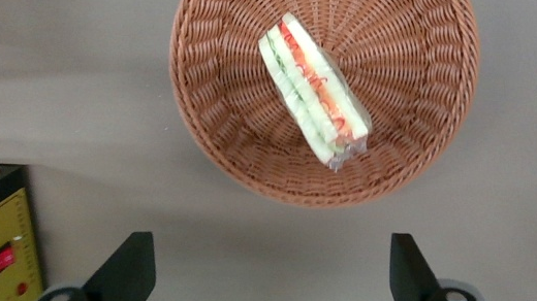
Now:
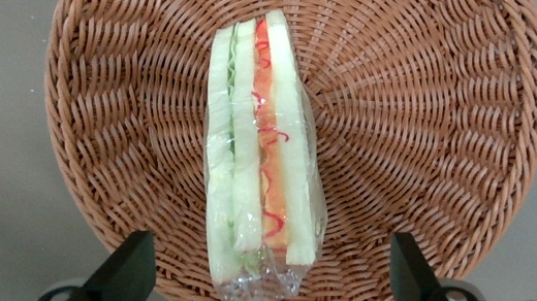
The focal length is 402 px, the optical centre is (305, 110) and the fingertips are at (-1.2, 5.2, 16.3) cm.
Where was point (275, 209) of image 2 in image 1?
[337, 115]
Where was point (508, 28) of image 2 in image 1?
out of view
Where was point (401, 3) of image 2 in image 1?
out of view
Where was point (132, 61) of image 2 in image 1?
[217, 82]
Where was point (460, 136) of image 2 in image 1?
[432, 68]
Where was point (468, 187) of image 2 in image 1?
[438, 100]
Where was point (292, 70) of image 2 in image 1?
[313, 43]
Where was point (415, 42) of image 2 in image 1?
[396, 11]
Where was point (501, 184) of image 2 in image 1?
[455, 95]
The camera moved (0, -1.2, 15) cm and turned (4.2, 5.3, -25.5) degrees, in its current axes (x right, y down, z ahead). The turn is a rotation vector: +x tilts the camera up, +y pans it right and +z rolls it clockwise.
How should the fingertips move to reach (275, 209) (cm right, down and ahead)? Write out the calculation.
Same point in image 1: (337, 115)
Lens distortion: small
Corrected for the turn = (337, 115) rotated by (-4.2, -5.3, 25.5) degrees = (289, 149)
Shift in y = 149 - 209 = -60 px
Pixels from centre = 149 - 110 = 39 px
Depth = (focal length · move down - pixels from centre · move ahead) / shift = (402 · (-1.2) - 39 · 15) / (-60) = (-482.4 - 585) / (-60) = -1067.4 / (-60) = 17.8 cm
Right of the camera = (x - centre x) · depth / focal length = (275 - 305) · 17.8 / 402 = -1.3 cm
Down from the camera = (y - centre y) · depth / focal length = (209 - 110) · 17.8 / 402 = 4.4 cm
From the fingertips = (right, down, depth) - fingertips = (-1.3, 4.4, 17.8) - (-1.2, 5.2, 16.3) = (-0.1, -0.8, 1.5) cm
Between the fingers? no
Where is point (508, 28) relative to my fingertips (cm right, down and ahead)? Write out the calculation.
Same point in image 1: out of view, so can't triangulate
Depth by eye ≈ 22.0 cm
Right of the camera = (x - centre x) · depth / focal length = (508 - 305) · 22.0 / 402 = 11.1 cm
Down from the camera = (y - centre y) · depth / focal length = (28 - 110) · 22.0 / 402 = -4.5 cm
From the fingertips = (right, down, depth) - fingertips = (11.1, -4.5, 22.0) - (-1.2, 5.2, 16.3) = (12.3, -9.7, 5.7) cm
Between the fingers? no
